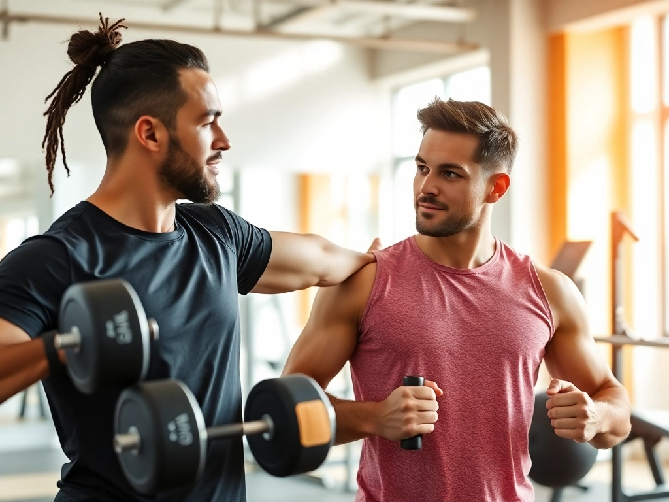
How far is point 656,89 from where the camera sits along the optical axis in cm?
689

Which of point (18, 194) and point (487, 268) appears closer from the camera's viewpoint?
point (487, 268)

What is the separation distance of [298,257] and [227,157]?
5.67 meters

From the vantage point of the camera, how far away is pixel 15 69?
6.84 m

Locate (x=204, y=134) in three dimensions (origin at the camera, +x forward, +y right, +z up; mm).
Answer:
(1703, -239, 215)

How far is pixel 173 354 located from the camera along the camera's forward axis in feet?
5.31

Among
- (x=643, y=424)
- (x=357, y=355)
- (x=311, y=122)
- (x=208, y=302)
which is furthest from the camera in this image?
(x=311, y=122)

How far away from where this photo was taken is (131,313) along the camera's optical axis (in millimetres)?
1334

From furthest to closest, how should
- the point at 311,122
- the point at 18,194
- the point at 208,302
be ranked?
the point at 311,122, the point at 18,194, the point at 208,302

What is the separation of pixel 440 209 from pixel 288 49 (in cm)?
617

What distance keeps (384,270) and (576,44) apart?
203 inches

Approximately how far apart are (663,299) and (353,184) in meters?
2.54

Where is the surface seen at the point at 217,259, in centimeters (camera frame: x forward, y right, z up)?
(178, -23, -2)

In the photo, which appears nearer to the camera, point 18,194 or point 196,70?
point 196,70

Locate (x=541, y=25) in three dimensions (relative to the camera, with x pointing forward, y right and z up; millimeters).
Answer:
(6812, 1508, 1643)

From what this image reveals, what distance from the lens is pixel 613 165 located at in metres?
6.95

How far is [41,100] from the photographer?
6.90 metres

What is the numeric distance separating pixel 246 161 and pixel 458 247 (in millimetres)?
5692

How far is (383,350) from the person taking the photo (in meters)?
2.01

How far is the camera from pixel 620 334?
4200 millimetres

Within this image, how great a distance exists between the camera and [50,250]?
4.97ft

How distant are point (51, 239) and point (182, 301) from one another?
0.25m

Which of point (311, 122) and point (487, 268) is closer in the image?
point (487, 268)
